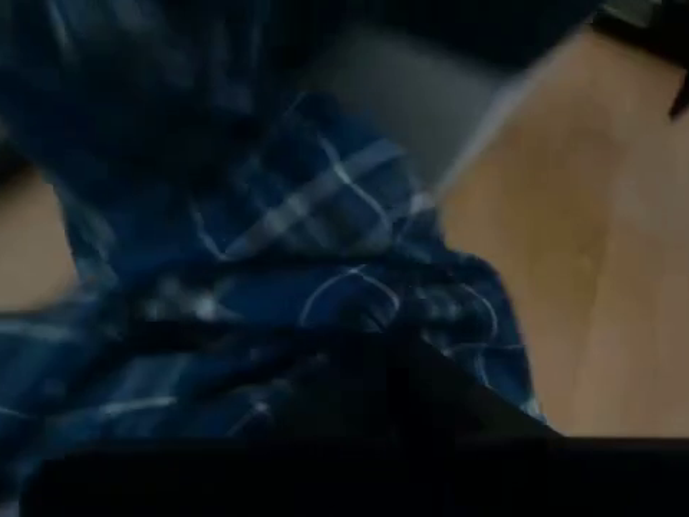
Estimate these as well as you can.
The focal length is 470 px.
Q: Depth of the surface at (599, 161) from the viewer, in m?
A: 0.38 m
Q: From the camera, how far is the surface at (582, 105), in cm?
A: 42 cm
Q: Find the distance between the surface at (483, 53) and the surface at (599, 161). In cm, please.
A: 30 cm
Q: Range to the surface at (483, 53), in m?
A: 0.13 m
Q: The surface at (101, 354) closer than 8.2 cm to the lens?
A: no
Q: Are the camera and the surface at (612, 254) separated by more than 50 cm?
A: no
